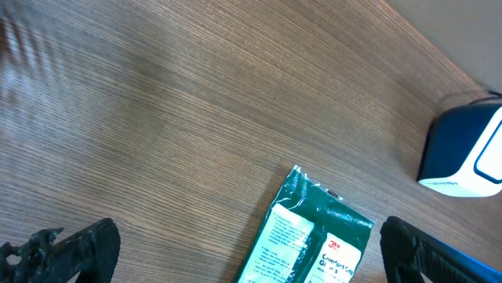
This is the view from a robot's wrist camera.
Robot: what's my move to the green package in my own frame, on all axes (cm)? No need to be exact. Say it as you would aloud.
Answer: right by six centimetres / down by fourteen centimetres / forward by thirteen centimetres
